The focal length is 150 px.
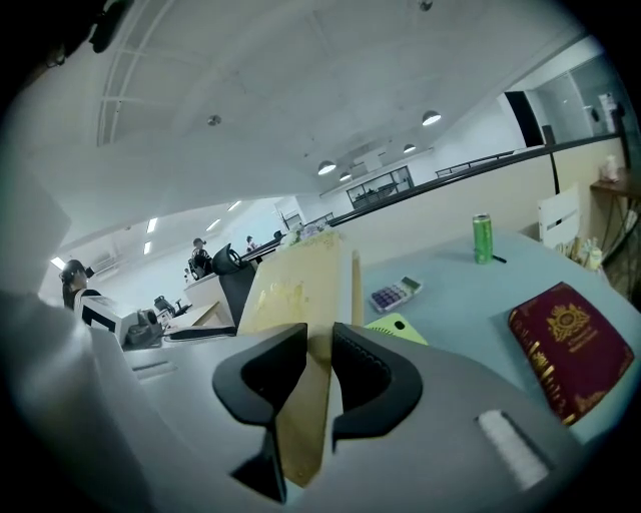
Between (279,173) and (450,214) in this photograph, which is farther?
(279,173)

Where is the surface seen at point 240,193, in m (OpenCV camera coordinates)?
(-1.778, -1.228, 2.968)

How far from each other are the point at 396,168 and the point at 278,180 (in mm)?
5006

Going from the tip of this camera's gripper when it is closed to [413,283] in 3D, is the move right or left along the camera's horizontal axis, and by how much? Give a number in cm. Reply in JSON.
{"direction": "right", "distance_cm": 27.7}

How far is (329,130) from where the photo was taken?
3.688 meters

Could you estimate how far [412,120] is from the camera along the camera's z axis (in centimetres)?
377.1

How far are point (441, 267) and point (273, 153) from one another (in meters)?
4.747

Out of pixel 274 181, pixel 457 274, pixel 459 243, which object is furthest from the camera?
pixel 274 181

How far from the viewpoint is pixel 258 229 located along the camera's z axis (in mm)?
5749

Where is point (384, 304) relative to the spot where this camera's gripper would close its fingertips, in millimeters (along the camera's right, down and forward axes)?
(177, 96, 276)

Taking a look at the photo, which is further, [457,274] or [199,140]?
[199,140]

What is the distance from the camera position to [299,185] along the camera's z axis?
17.089ft

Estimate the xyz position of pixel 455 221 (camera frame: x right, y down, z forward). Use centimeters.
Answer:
(56.6, -11.8, 51.2)

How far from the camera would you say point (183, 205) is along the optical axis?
1.888m

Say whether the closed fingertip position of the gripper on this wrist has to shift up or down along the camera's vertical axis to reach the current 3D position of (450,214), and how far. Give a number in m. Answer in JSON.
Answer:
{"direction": "up", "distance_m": 0.199}

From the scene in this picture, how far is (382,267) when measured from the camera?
2.071ft

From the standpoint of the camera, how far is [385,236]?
636 mm

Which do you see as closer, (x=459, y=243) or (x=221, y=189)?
(x=459, y=243)

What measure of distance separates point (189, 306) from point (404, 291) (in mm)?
5949

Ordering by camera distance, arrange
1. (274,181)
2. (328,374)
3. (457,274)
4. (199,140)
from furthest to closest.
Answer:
1. (274,181)
2. (199,140)
3. (457,274)
4. (328,374)

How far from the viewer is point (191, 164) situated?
189.2 centimetres

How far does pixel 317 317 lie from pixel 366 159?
6.627 meters

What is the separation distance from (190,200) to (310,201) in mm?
4909

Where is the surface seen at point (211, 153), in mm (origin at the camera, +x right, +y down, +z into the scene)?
(-2094, -1827, 2200)

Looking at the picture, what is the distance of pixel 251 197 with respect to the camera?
3296 mm

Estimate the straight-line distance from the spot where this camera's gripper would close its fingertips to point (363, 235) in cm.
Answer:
60.2

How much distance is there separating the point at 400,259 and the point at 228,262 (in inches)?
35.52
